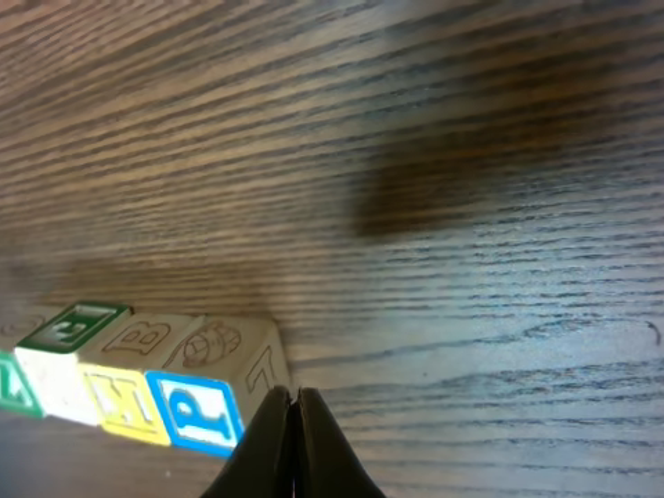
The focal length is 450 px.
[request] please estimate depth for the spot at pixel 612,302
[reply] 10.7 cm
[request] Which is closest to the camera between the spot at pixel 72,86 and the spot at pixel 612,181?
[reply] The spot at pixel 612,181
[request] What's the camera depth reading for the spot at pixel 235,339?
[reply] 13.3 cm
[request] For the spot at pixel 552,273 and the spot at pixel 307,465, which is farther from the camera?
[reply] The spot at pixel 552,273
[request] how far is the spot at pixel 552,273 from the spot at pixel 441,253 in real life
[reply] 2.5 cm
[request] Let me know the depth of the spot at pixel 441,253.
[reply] 11.5 cm
